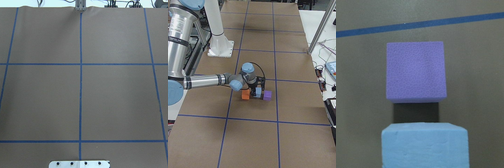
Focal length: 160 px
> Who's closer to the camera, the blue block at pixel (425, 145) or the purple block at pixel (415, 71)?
the blue block
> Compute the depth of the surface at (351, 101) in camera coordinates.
approx. 21.7 cm
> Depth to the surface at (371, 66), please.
approx. 22.7 cm
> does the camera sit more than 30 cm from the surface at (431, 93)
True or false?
false
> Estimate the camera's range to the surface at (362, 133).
approx. 21.0 cm
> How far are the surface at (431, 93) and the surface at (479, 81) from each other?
approx. 9.9 cm
